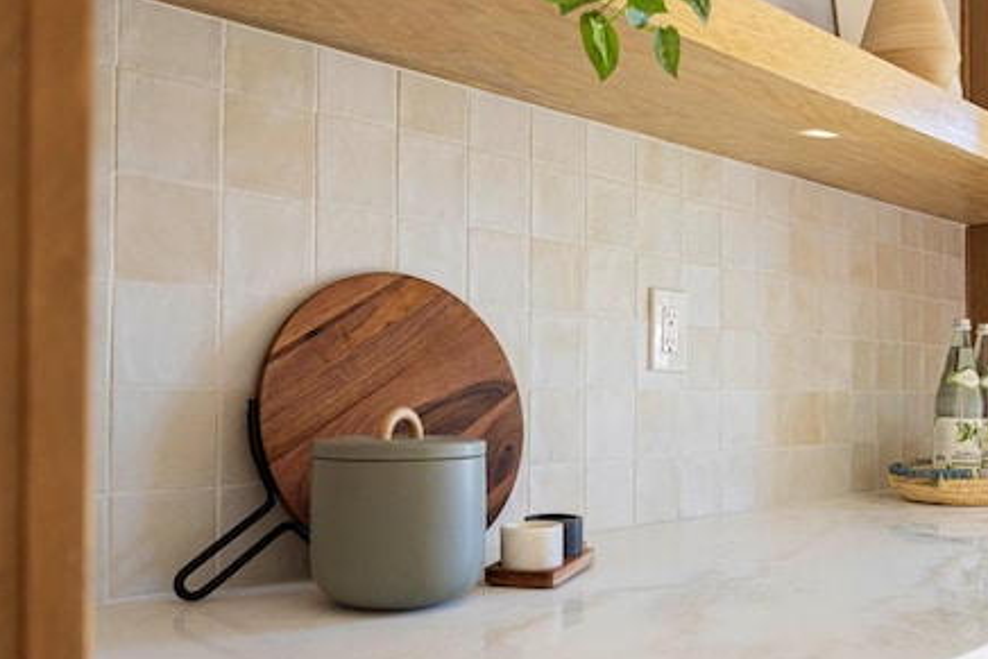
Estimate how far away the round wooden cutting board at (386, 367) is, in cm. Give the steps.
Endpoints: (254, 397), (521, 397)
Real size ≈ 27.7 cm
Size in pixels = 521 - 254 = 267 px
Focal length ≈ 920 px
Distance = focal length * real size / size in pixels = 920 * 27.7 / 267 = 95.4 cm
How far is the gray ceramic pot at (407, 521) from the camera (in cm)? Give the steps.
Endpoints: (400, 407), (400, 611)
Real size ≈ 16.5 cm
Size in pixels = 611 - 407 = 204 px
Distance = focal length * real size / size in pixels = 920 * 16.5 / 204 = 74.4 cm
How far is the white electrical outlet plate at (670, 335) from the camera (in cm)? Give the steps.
Endpoints: (667, 289), (667, 372)
Real size ≈ 11.9 cm
Size in pixels = 372 - 289 = 83 px
Distance = focal length * real size / size in pixels = 920 * 11.9 / 83 = 131.9 cm
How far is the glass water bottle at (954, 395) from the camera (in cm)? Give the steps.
Endpoints: (961, 319), (956, 468)
Real size ≈ 26.0 cm
Size in pixels = sqrt((961 - 956)^2 + (468 - 319)^2) = 149 px
Distance = focal length * real size / size in pixels = 920 * 26.0 / 149 = 160.5 cm
